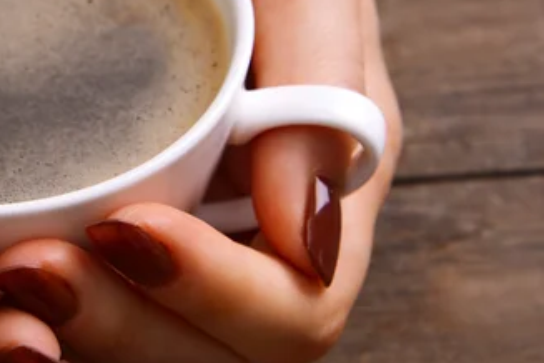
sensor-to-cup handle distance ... 32 centimeters
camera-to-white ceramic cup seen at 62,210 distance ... 31 centimeters
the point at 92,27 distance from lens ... 36 centimeters
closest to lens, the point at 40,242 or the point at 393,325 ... the point at 40,242
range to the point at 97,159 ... 33 centimeters
